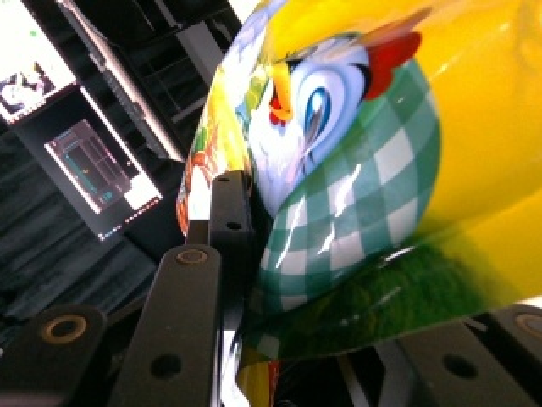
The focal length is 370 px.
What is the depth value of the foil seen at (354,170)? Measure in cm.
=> About 6.4 centimetres
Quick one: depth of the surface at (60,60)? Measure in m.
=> About 1.574 metres
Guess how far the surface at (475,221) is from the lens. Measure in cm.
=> About 5.8 centimetres
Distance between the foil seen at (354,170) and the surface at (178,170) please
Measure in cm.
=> About 194.6 centimetres
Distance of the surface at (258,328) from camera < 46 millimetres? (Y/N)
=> N
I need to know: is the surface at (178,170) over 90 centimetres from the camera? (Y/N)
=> Y
